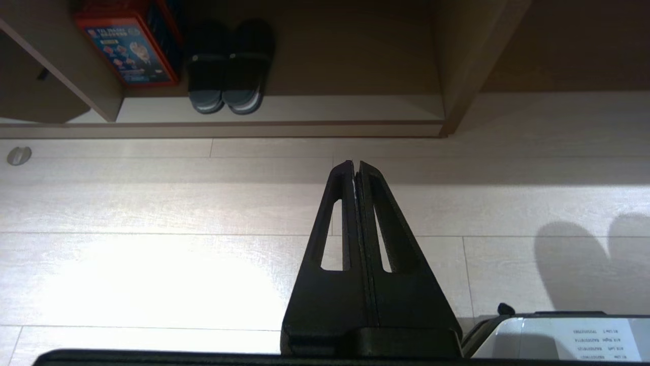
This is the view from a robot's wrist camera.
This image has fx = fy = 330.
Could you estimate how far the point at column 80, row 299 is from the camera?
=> 0.696 m
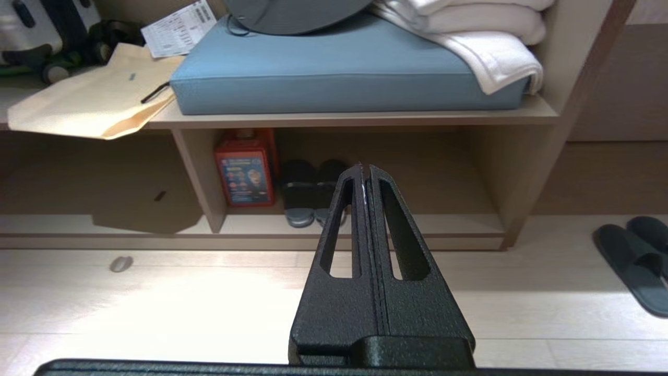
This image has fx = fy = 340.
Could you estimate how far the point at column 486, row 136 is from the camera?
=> 1.033 m
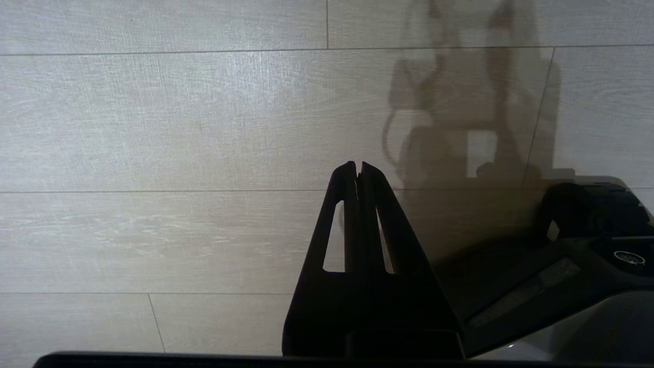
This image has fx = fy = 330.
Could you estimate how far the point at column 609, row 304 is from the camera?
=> 0.266 m
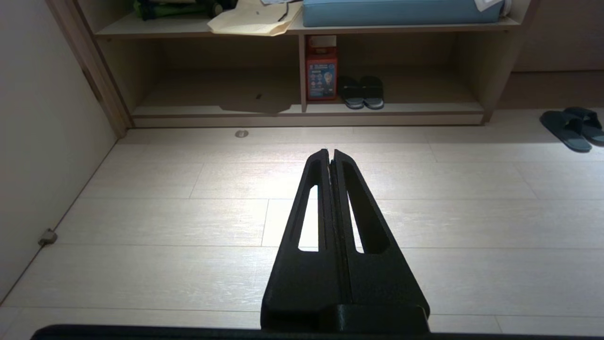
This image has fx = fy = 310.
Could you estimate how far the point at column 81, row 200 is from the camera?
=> 1.109 m
